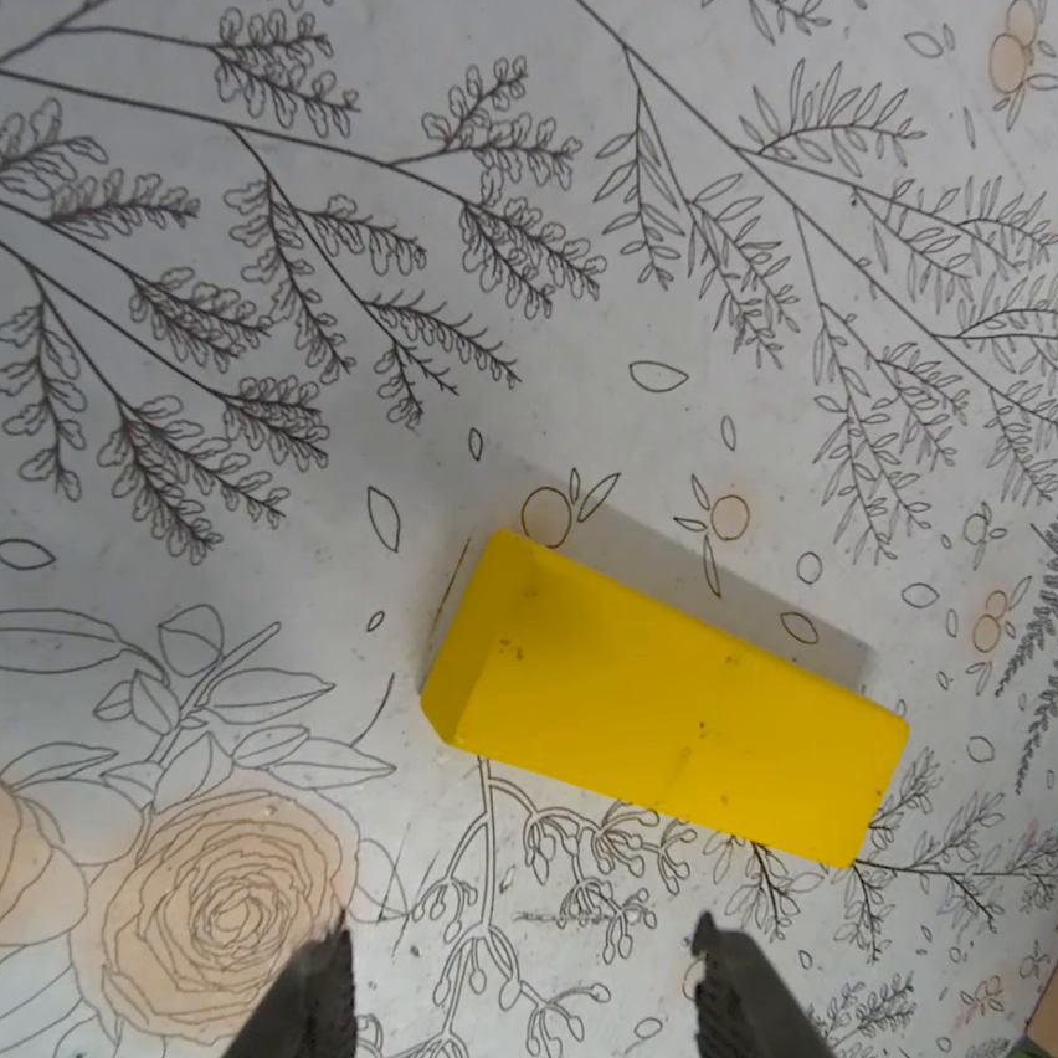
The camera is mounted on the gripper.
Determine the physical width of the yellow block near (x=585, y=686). Around 29 millimeters across.
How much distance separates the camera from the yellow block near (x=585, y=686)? Maybe 126 millimeters.
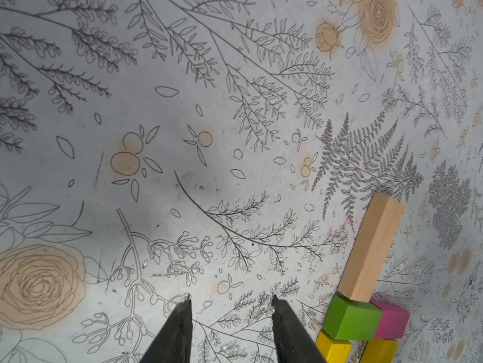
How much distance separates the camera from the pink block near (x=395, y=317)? Maybe 230 millimeters.
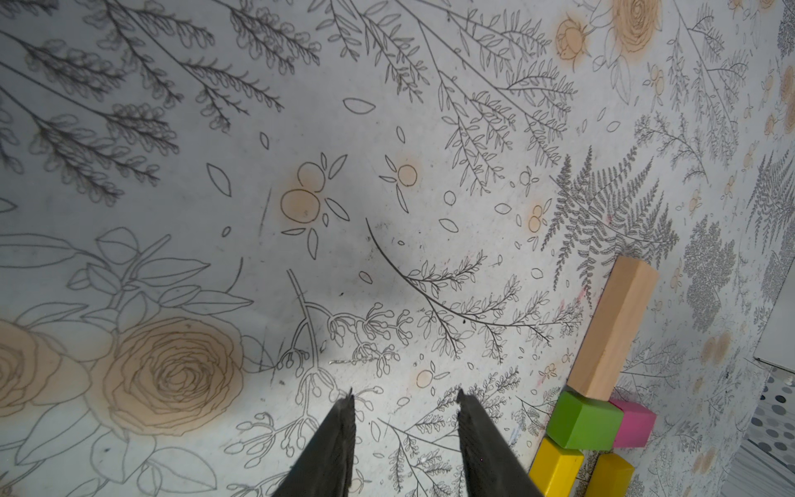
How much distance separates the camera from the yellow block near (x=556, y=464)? Maybe 181 millimeters.
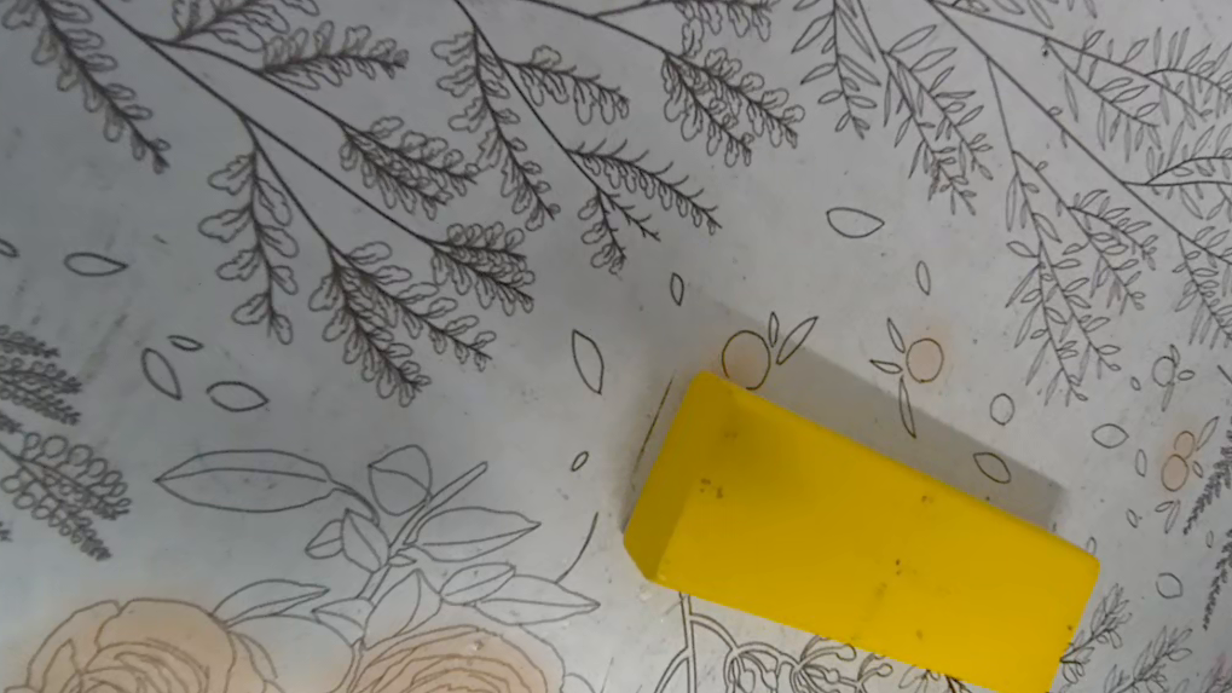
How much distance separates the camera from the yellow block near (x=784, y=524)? Maybe 126 millimeters.
